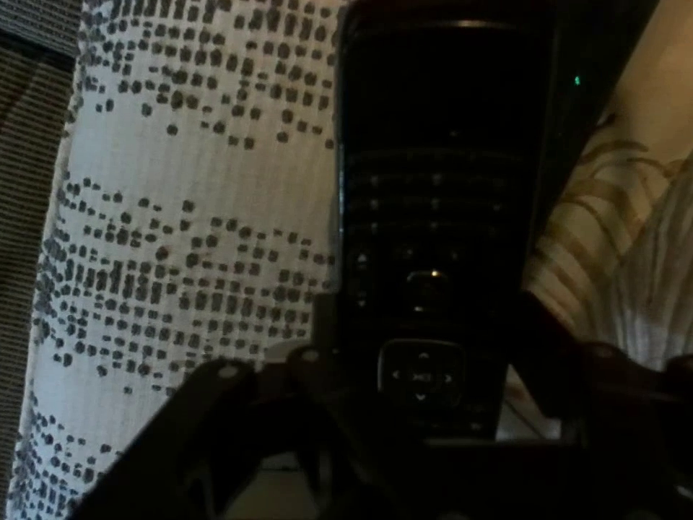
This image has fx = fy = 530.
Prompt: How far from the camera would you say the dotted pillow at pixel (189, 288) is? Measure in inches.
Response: 9.2

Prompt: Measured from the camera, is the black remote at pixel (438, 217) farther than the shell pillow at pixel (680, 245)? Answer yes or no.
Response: No

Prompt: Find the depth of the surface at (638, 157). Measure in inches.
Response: 8.0

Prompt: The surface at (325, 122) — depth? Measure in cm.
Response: 22.2

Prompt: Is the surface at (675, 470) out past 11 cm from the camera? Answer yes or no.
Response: No

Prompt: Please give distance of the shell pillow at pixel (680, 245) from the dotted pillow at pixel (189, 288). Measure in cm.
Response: 18.8

